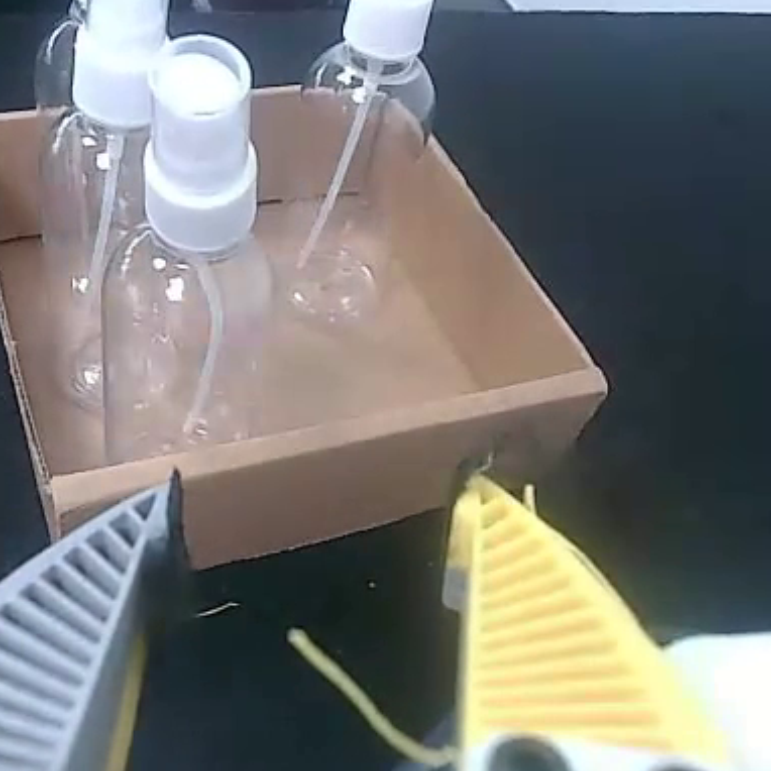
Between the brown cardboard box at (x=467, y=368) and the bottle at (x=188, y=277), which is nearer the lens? the bottle
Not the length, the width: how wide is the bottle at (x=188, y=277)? 34 mm
